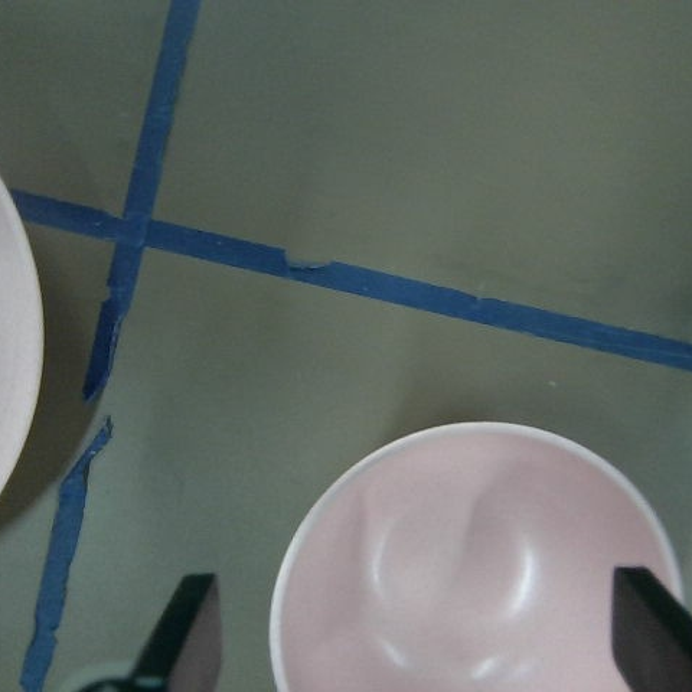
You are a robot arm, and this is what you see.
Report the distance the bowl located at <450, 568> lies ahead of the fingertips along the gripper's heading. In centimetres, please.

9cm

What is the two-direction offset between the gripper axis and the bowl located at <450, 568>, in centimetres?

right: 2cm, down: 3cm

